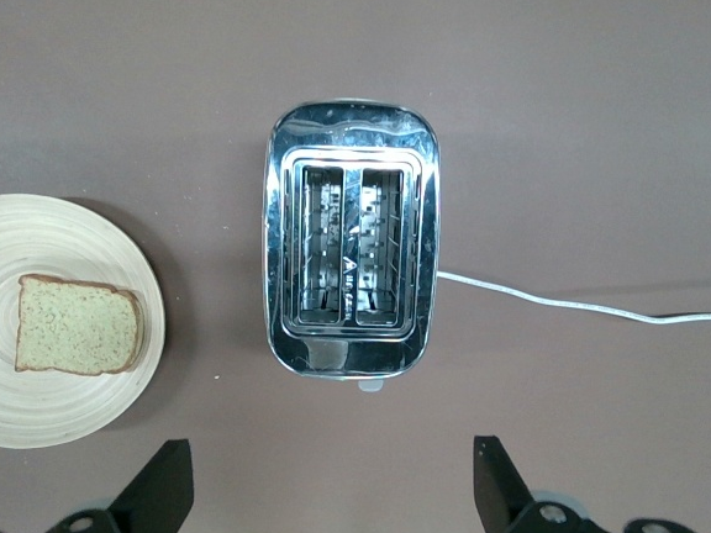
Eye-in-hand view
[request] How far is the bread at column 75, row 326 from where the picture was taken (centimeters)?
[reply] Roughly 58.3 cm
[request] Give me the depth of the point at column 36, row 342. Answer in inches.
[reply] Roughly 23.2 in
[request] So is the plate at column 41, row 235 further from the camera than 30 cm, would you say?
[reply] Yes
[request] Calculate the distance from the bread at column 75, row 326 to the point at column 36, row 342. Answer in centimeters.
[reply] Roughly 5.7 cm
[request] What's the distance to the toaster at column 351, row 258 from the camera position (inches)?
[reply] Roughly 16.6 in
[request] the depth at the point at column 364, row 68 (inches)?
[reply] Roughly 22.3 in
